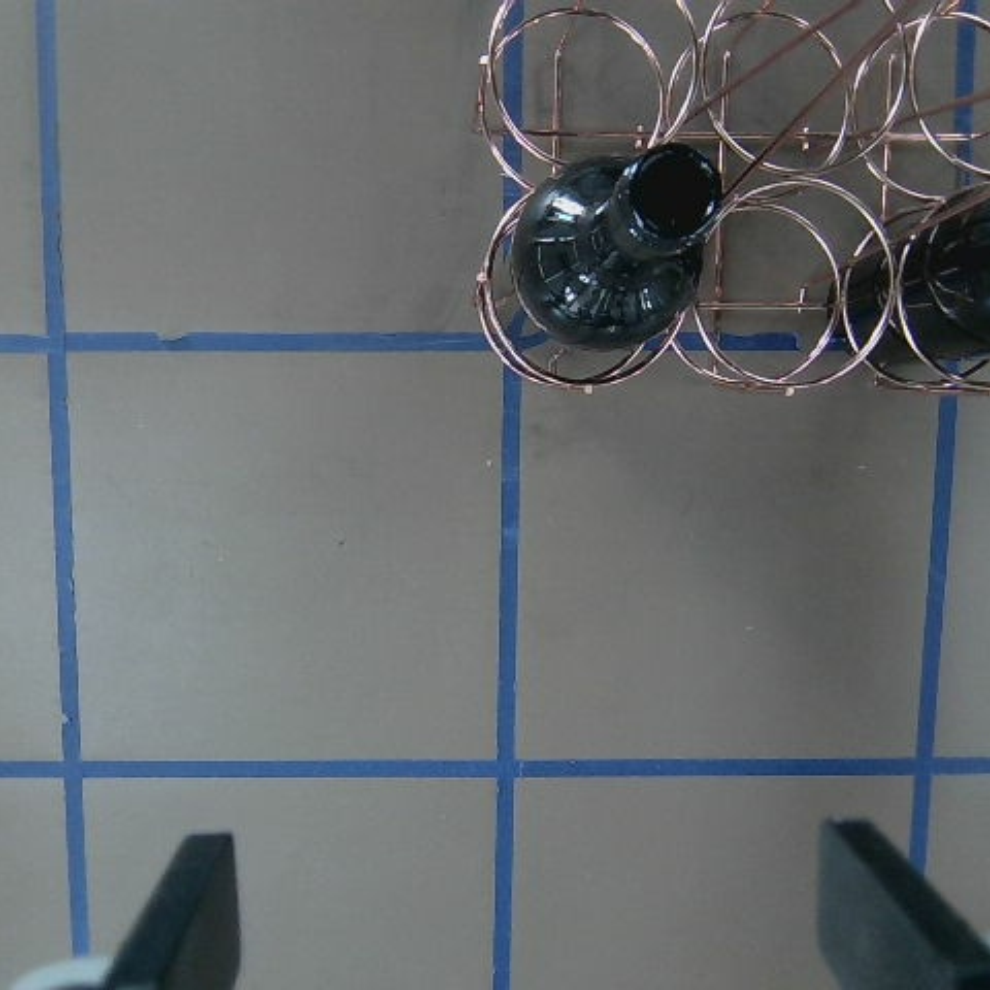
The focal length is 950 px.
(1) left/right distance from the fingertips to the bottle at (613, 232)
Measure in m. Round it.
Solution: Probably 0.04 metres right.
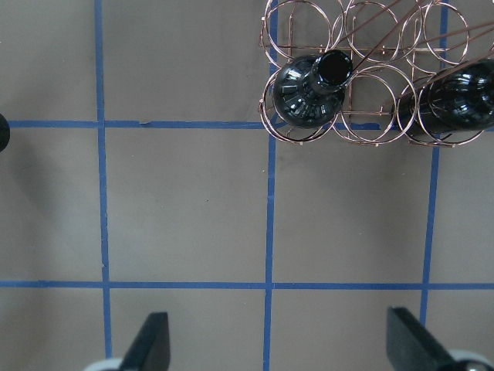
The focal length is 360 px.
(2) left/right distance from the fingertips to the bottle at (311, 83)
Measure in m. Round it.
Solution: Probably 0.04 metres right.
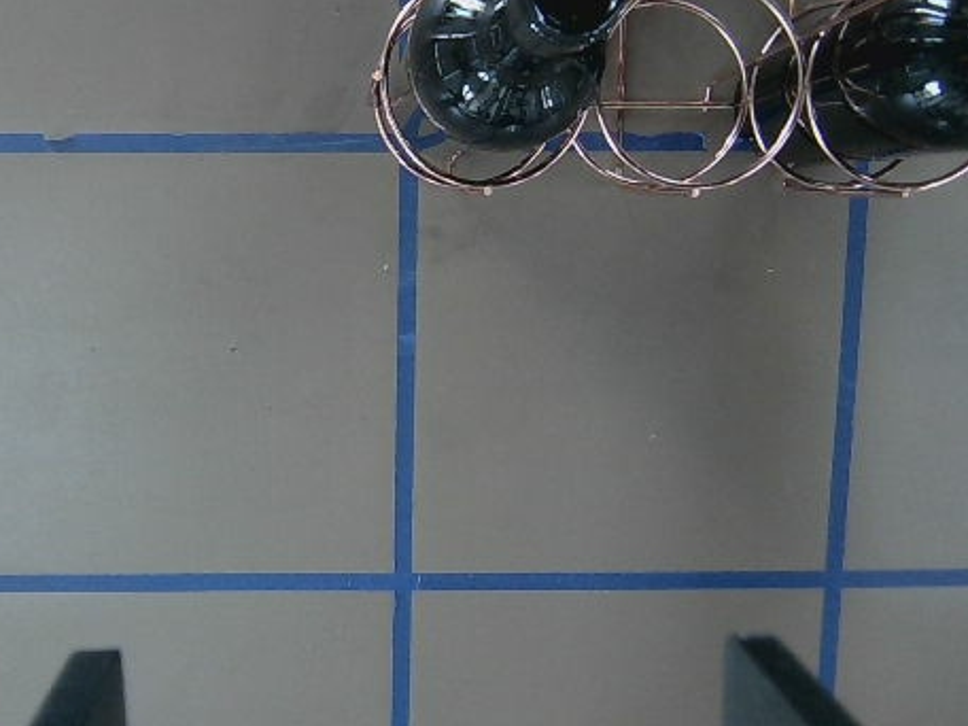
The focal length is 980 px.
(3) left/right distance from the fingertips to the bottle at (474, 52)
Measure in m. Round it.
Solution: Probably 0.03 metres right.
